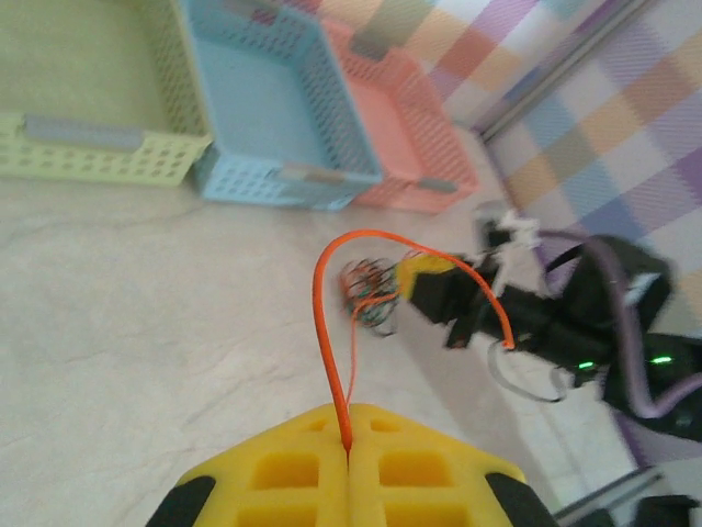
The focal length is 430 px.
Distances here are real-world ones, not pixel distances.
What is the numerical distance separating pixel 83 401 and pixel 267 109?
0.423m

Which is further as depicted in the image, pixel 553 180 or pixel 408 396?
pixel 553 180

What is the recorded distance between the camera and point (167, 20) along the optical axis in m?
0.470

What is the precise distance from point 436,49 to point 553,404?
0.629 meters

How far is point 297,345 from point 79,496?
0.212m

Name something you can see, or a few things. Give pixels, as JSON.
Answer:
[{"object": "red-orange wire", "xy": [368, 235]}]

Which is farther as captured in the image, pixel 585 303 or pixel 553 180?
pixel 553 180

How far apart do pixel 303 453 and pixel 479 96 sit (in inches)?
38.31

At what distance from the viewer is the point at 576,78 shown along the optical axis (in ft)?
2.835

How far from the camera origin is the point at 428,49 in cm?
77.2

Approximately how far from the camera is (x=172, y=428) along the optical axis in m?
0.335

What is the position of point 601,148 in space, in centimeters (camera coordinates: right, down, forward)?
(49.2, -22.3, 81.8)

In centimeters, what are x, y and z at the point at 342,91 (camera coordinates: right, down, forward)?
(-0.3, -23.1, 57.3)

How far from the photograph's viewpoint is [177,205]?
0.436m

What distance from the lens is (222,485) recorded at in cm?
6.2

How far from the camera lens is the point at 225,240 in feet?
1.470

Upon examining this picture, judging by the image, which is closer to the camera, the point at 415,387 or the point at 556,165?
the point at 415,387

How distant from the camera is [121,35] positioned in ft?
1.634
